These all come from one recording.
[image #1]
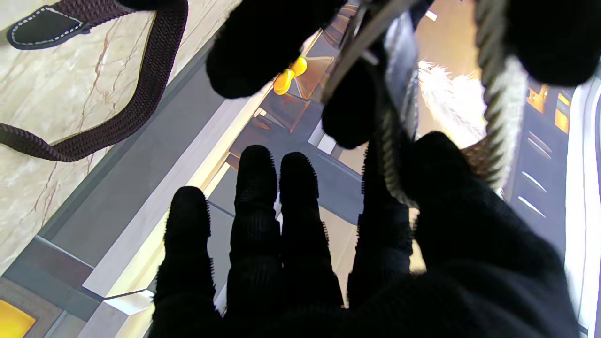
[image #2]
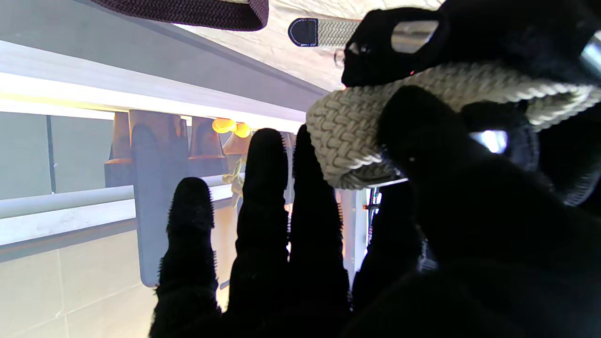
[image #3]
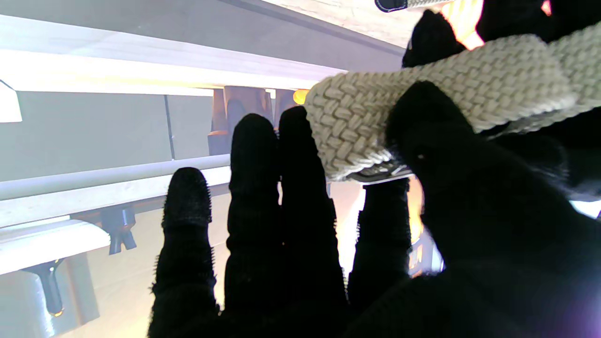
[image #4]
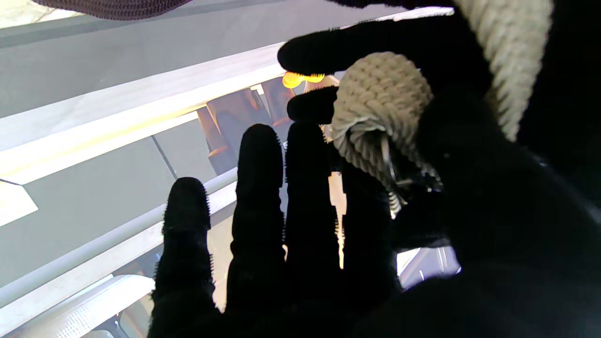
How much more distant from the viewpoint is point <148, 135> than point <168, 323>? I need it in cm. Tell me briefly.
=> Approximately 24.1 centimeters.
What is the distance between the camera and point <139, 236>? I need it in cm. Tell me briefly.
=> Estimated at 32.4 centimeters.
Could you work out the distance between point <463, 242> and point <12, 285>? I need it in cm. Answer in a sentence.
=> My estimate is 41.1 centimeters.
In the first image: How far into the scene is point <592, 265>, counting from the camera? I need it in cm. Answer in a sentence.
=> It's roughly 55.1 centimeters from the lens.
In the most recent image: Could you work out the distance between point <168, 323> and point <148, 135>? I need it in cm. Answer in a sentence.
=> It's about 30.0 centimeters.
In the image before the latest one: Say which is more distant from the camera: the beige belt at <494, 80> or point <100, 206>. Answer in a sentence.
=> It's point <100, 206>.
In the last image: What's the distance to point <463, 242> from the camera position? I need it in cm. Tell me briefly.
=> Roughly 6.0 centimeters.
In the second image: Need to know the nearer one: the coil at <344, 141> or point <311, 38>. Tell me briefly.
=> The coil at <344, 141>, by the look of it.
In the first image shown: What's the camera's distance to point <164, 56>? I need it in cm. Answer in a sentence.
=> It's about 30.6 centimeters away.
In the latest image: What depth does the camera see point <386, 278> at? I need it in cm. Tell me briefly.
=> Approximately 10.8 centimeters.
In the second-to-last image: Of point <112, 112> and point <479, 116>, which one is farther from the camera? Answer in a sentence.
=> Point <112, 112> is further.
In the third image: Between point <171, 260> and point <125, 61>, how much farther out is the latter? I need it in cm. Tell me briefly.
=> Around 19.6 centimeters, I think.
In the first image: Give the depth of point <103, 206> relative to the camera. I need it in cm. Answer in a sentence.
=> I'd say 35.1 centimeters.
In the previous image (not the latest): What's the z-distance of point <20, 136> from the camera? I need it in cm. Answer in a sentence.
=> It's about 25.2 centimeters away.
